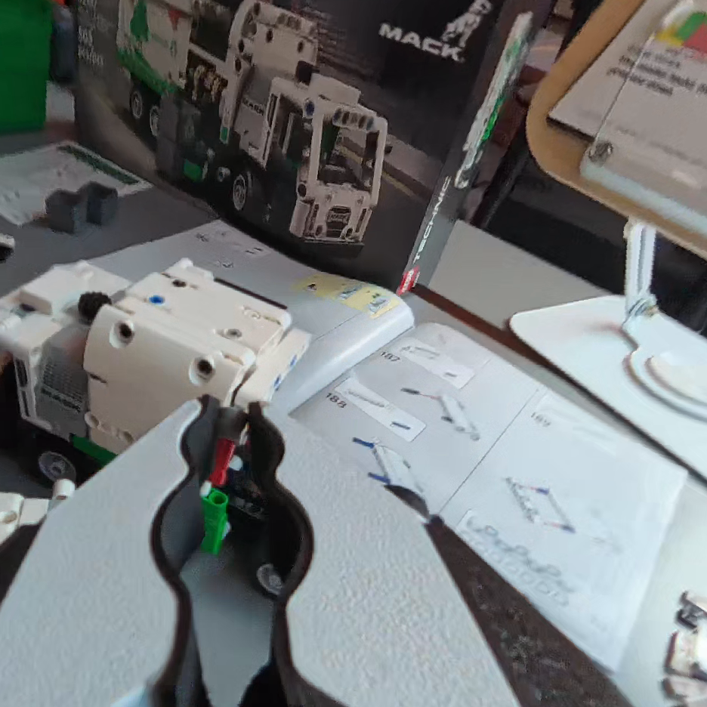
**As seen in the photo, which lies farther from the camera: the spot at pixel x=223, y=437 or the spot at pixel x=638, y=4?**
The spot at pixel x=638, y=4

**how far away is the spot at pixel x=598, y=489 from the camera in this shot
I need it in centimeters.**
36.4 cm

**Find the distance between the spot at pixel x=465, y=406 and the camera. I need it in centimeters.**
38.6 cm

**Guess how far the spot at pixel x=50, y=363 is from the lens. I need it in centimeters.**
22.1 cm

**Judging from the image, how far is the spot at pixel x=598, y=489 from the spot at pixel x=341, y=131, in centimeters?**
28.2 cm

